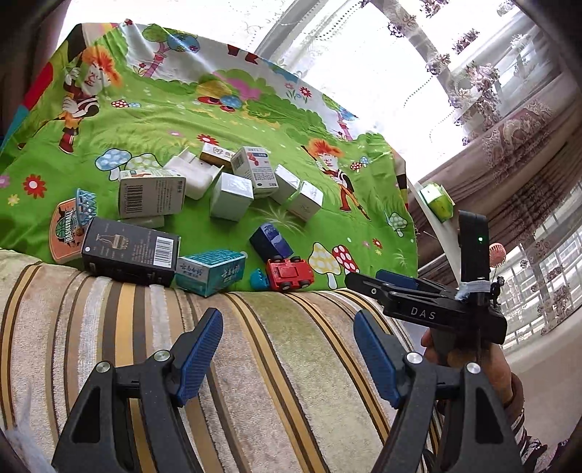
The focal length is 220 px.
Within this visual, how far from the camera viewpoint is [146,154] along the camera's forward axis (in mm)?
239

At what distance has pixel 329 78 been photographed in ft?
1.87

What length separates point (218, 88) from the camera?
0.41 meters

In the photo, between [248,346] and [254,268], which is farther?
[254,268]

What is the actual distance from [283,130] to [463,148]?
949mm

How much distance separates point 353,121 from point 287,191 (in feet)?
1.82

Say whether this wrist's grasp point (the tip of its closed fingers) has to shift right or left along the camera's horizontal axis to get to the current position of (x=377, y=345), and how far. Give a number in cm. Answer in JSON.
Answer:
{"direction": "right", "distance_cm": 3.8}

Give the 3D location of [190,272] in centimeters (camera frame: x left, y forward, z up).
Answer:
(7.3, 15.8, -1.6)

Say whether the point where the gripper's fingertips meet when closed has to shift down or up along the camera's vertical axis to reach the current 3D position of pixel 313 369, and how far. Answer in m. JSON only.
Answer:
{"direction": "down", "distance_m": 0.046}

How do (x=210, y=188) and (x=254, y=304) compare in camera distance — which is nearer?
(x=254, y=304)

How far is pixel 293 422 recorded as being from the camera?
10.1 cm

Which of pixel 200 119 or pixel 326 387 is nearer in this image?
pixel 326 387

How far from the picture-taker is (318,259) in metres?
0.33

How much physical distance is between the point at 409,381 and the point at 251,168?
0.28 metres

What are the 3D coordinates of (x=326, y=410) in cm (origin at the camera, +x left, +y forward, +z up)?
(-2.5, 11.5, -10.1)

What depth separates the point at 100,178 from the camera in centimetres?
18.1

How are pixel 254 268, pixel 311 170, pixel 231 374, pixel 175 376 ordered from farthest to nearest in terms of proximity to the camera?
pixel 311 170
pixel 254 268
pixel 231 374
pixel 175 376

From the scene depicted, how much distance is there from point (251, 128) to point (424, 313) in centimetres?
47.5

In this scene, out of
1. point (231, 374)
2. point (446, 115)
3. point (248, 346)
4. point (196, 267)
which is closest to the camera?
point (231, 374)

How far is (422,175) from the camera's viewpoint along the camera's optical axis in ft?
3.12

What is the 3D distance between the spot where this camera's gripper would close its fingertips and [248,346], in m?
0.04

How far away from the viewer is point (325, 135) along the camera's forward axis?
0.59 meters

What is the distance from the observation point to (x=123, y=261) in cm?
13.5

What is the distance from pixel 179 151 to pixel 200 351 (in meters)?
0.30

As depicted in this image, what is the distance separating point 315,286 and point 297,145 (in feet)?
1.23

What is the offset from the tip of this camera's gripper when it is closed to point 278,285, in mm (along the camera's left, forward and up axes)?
(9, 101, -1)

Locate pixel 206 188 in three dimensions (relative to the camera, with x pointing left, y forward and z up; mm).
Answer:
(97, 250, 76)
